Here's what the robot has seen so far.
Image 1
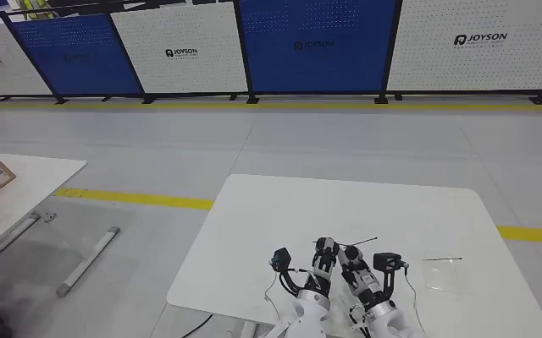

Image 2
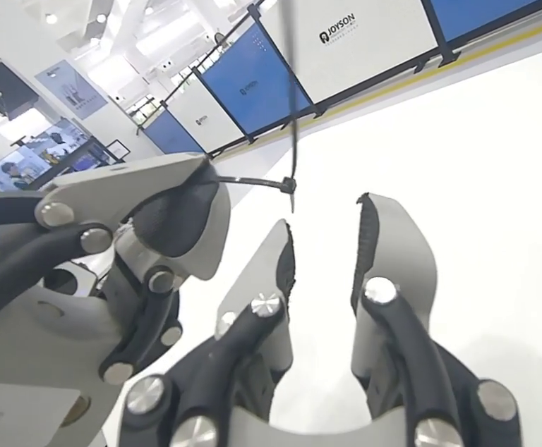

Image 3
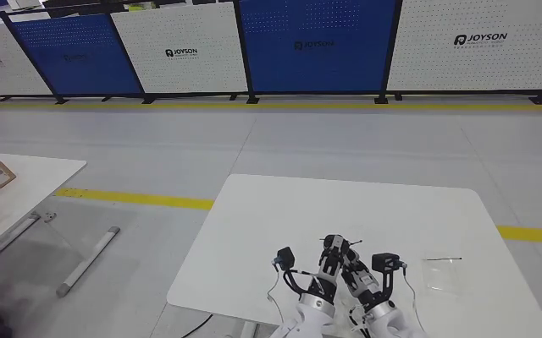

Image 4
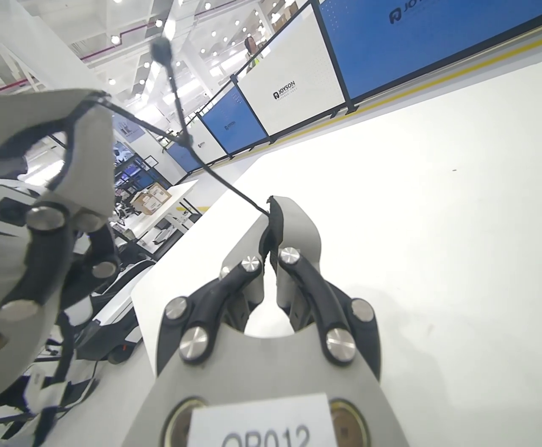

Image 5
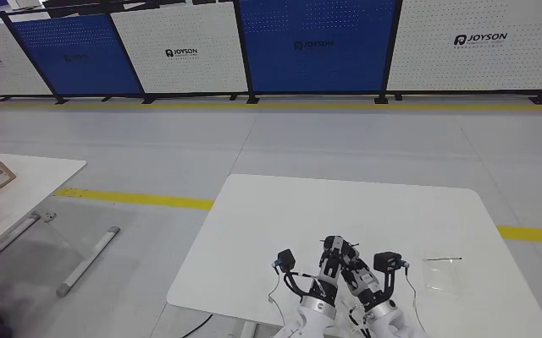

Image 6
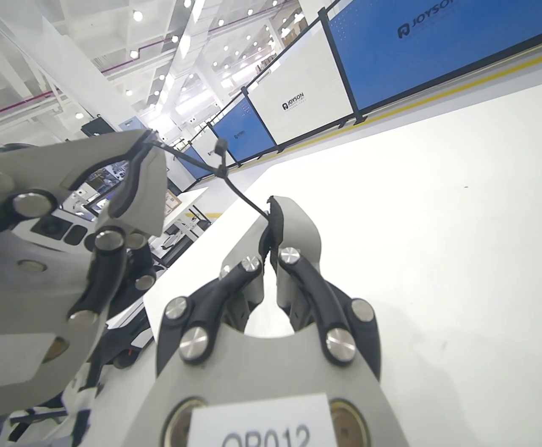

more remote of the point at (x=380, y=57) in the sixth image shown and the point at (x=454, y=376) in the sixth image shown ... point at (x=380, y=57) in the sixth image shown
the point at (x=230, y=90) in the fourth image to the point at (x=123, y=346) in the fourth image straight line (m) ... 3.1
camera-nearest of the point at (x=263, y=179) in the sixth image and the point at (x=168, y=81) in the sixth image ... point at (x=263, y=179) in the sixth image
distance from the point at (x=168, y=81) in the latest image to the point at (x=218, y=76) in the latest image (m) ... 1.3
